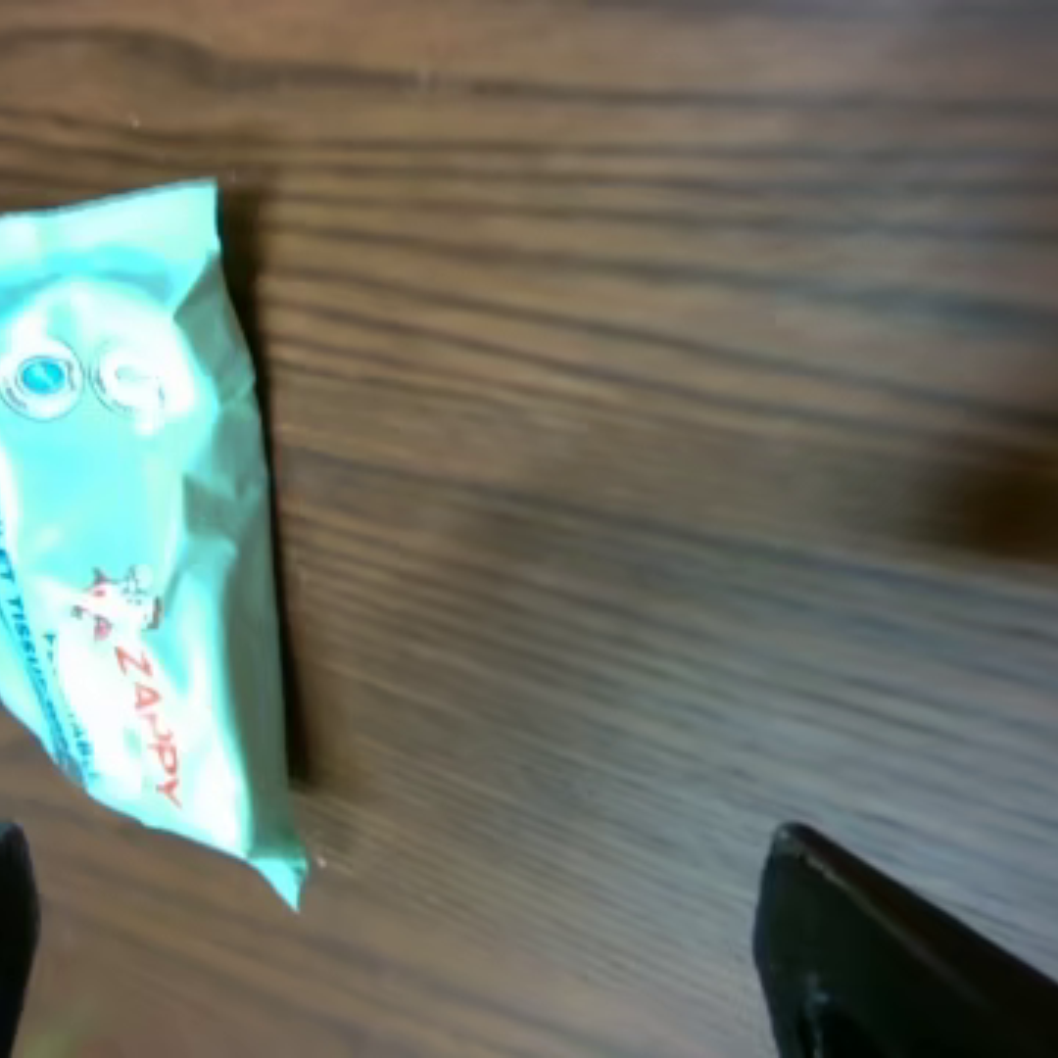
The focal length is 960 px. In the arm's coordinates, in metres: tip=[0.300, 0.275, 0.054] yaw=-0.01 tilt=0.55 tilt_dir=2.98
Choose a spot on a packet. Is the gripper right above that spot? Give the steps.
Packet: pixel (77, 424)
Spot straight below the gripper: (605, 634)
Gap right in the picture ≈ -0.081 m
Gap up in the picture ≈ 0.027 m
Picture right, in the arm's axes = (cos(yaw), sin(yaw)) = (cos(-0.01), sin(-0.01)) = (1.000, -0.010)
Picture up, in the arm's axes = (-sin(yaw), cos(yaw)) = (0.010, 1.000)
Move = gap right × picture right + gap up × picture up = -0.081 × (1.000, -0.010) + 0.027 × (0.010, 1.000) = (-0.081, 0.028) m
Goal = tip + move = (0.300, 0.275) + (-0.081, 0.028) = (0.219, 0.303) m
Distance to move = √((-0.081)² + 0.028²) = 0.086 m
Lined up (within 0.02 m)? 0.086 ≥ 0.02, so no
